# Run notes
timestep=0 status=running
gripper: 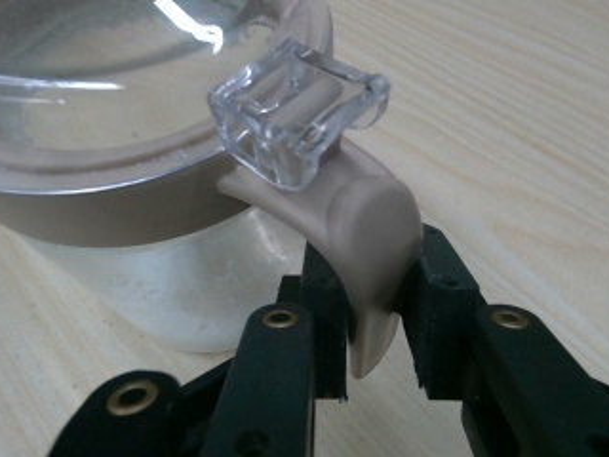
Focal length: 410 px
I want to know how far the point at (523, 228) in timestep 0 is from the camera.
6.2 inches
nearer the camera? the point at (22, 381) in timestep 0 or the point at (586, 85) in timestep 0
the point at (22, 381) in timestep 0
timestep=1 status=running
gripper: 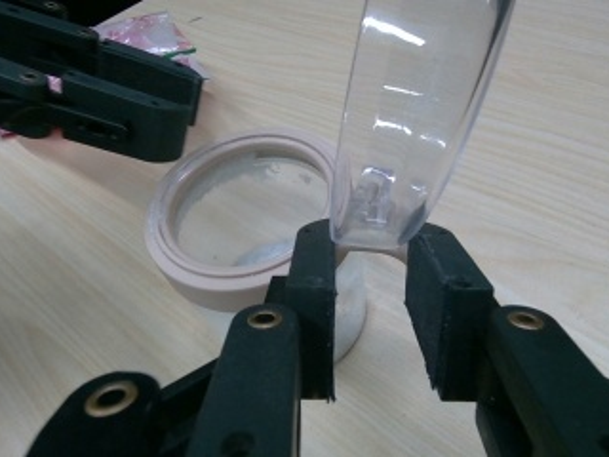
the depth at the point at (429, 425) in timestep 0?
4.9 inches
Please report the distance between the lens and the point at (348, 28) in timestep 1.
16.0 inches
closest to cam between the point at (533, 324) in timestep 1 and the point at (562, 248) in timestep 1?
the point at (533, 324) in timestep 1
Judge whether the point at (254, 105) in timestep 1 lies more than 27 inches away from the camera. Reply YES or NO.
NO
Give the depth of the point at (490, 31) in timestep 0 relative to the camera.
8.8 inches
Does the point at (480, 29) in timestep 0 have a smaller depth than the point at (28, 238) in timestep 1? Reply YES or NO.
YES
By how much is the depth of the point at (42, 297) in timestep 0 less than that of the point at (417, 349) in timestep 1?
1.9 inches
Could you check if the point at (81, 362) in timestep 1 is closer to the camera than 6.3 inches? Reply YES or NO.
NO
